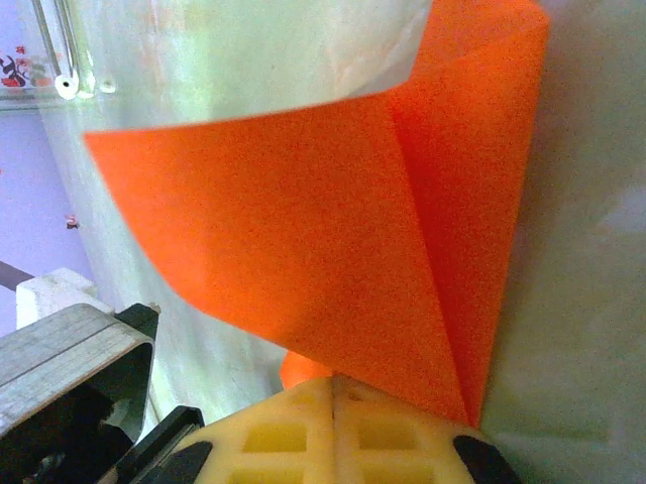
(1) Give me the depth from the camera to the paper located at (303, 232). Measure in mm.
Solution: It's about 70 mm away.
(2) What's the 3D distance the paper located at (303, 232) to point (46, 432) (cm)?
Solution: Close to 7.2 cm.
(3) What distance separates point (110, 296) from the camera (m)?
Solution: 0.499 m, roughly.
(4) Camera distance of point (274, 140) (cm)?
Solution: Somewhere near 6.6 cm.
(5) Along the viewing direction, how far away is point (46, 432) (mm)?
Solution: Approximately 83 mm.
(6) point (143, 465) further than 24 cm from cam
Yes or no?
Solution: No
